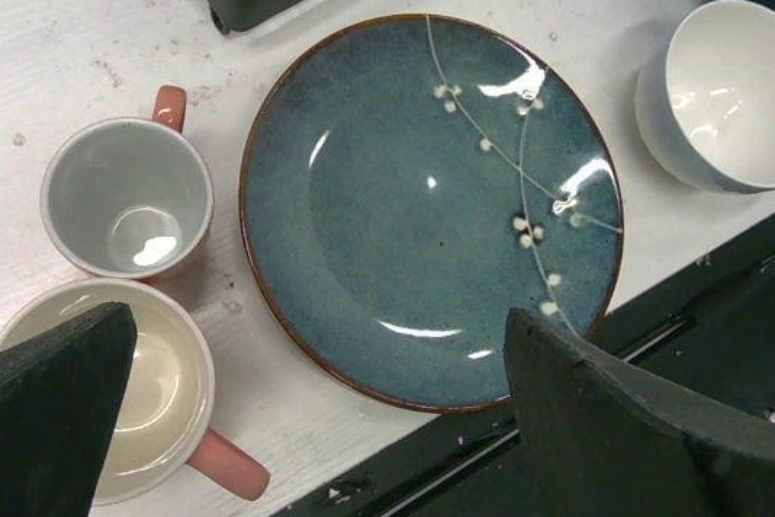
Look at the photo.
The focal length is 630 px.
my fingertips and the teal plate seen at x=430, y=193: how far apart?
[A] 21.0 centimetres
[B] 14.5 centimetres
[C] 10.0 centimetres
A
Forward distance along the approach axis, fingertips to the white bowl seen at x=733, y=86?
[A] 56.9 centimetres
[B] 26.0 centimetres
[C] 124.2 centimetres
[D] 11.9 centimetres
B
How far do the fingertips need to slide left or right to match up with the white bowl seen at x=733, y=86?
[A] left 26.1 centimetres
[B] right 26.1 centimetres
B
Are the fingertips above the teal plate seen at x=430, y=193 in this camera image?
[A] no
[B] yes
A
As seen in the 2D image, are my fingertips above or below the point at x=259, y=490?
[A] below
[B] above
B
